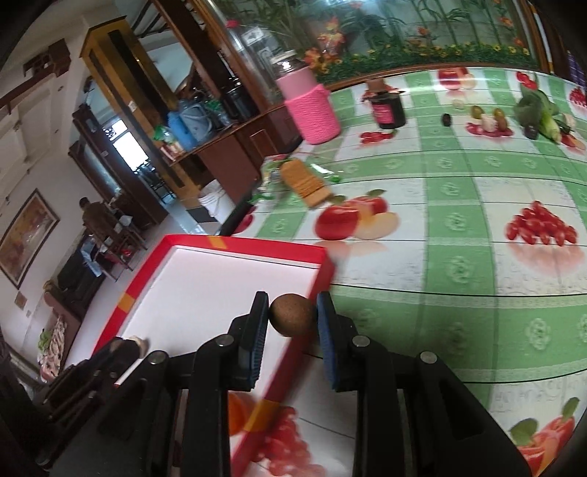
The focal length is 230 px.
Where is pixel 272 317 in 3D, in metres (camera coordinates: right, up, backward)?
(-0.010, -0.041, -0.116)

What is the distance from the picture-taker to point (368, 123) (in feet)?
1.23

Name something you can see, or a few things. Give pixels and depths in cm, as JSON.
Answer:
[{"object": "fruit-patterned tablecloth", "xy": [459, 227], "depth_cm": 15.1}]

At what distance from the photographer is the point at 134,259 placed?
9.054ft

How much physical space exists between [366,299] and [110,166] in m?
3.78

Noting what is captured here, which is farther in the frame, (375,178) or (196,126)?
(196,126)

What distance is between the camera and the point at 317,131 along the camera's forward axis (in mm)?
375

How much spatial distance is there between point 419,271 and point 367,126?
0.33 meters

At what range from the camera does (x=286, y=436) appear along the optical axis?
10.6 cm

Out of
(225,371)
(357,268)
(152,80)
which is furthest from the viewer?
(152,80)

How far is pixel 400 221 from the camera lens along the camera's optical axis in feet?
0.62

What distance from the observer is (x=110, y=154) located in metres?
2.41

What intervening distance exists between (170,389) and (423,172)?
0.923 feet

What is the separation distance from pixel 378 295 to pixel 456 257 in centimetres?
6.9

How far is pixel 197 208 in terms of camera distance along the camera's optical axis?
214.7 cm

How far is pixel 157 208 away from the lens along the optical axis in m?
3.18

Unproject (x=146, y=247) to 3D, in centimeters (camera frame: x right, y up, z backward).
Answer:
(-208.9, -7.1, -280.6)

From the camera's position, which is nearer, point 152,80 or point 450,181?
point 450,181
